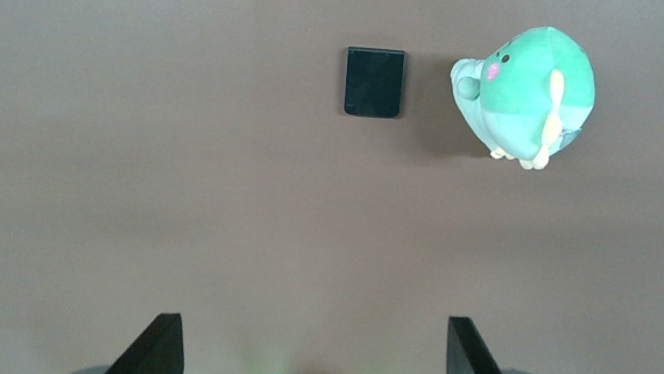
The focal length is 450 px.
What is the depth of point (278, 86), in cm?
58.4
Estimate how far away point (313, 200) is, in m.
0.623
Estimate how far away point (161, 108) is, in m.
0.597
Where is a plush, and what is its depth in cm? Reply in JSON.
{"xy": [534, 93], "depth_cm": 40.2}
